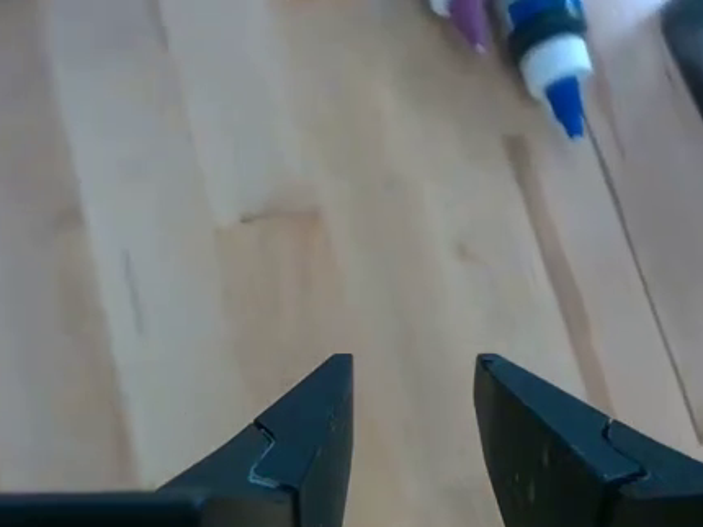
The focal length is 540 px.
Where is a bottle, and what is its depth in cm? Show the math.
Pixel: (546, 27)
Opposite edges: (521, 73), (589, 56)
Size in pixels = sqrt((589 - 521)**2 + (73 - 56)**2) = 70 px
Actual size ~ 2.9 cm
Distance from the camera = focal length * actual size / size in pixels = 540 * 2.9 / 70 = 22.4 cm
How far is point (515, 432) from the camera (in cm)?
8.9
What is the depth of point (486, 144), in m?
0.24
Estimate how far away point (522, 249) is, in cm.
23.5
